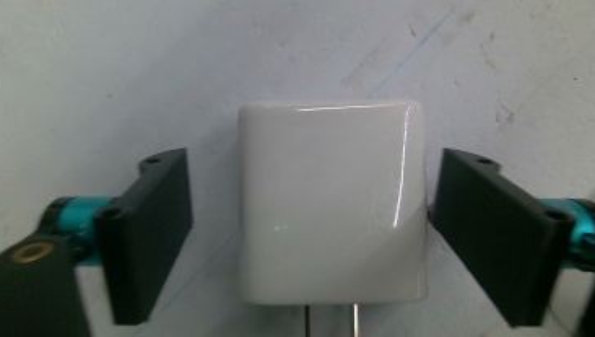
8 centimetres: is the spot at pixel (538, 220) farther than that from the camera? -> No.
Which object lies further away from the lens, the white plug adapter at pixel (334, 199) or the spot at pixel (477, 69)? Answer in a sentence. -> Of the white plug adapter at pixel (334, 199) and the spot at pixel (477, 69), the one sitting further away is the spot at pixel (477, 69).
Is the spot at pixel (262, 199) in excess of 5 centimetres from the lens? -> Yes.
